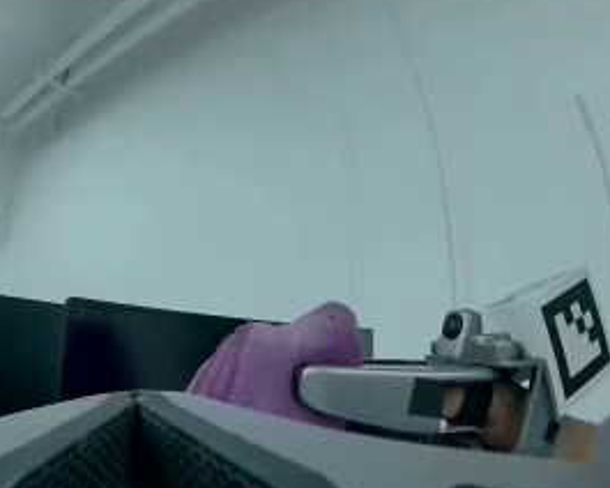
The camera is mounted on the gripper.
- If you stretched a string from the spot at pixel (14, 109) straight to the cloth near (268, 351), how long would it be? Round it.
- ~3.3 m
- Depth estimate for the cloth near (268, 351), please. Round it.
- ~0.2 m
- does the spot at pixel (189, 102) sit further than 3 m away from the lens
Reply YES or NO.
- NO
